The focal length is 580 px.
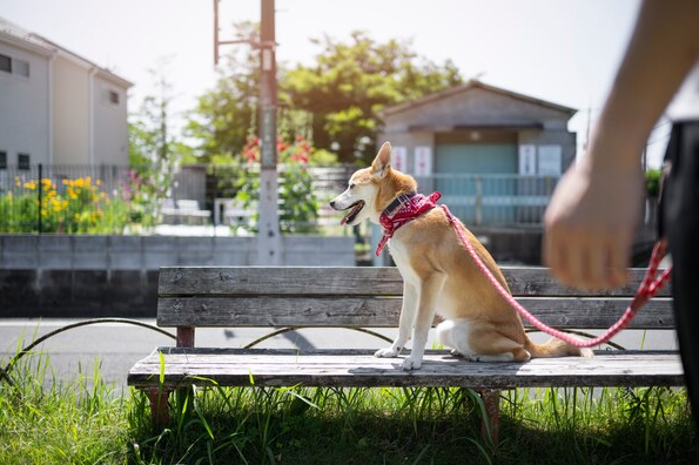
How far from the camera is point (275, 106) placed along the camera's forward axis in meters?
8.85

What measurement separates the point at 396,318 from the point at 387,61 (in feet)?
113

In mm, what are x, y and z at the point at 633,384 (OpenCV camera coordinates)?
(1440, 771, 2952)

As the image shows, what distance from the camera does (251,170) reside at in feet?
38.5

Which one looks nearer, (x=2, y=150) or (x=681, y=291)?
(x=681, y=291)

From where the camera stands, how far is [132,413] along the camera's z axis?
3170mm

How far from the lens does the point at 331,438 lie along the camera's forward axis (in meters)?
3.16

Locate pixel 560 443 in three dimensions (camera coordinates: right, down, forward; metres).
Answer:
(1.16, 1.15, 3.19)

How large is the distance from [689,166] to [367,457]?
8.47ft

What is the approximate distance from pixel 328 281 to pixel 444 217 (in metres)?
0.88

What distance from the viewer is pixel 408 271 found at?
3.32 meters

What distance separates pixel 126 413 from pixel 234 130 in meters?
36.0

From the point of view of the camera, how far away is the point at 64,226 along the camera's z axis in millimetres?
11067

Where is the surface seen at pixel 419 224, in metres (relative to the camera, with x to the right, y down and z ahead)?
(0.41, -0.04, 3.34)

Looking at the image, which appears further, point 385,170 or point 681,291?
point 385,170

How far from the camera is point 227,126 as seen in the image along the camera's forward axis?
126ft

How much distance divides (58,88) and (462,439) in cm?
2153

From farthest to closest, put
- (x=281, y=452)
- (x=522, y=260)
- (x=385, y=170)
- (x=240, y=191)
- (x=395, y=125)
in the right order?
(x=395, y=125), (x=522, y=260), (x=240, y=191), (x=385, y=170), (x=281, y=452)

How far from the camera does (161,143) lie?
37.6m

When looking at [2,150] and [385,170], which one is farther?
[2,150]

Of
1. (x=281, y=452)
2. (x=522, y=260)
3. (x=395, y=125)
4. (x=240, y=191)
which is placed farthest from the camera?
(x=395, y=125)

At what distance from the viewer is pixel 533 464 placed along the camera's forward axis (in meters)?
3.08

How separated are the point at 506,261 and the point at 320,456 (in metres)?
12.3
